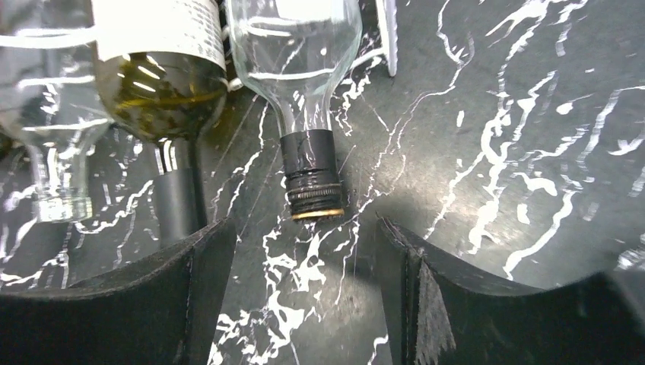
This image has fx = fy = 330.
From this vantage point, how far off is the surface at 535,115? (Unit: cm)
19.9 cm

What is the true 3D distance from the surface at 320,48 to the surface at 103,139? (Unit: cm)
20.1 cm

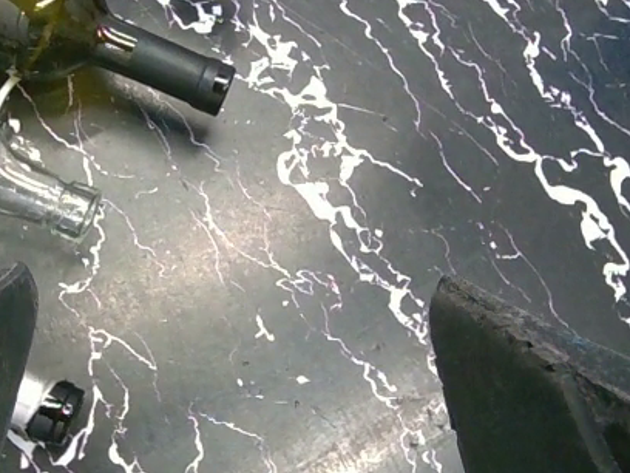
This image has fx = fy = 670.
From this vantage point, how far off is the surface at 6,78? (Unit: cm)
37.1 cm

What is the true 3D distance from the surface at 287,203 to the surface at 325,156? (Unit: cm)
3.9 cm

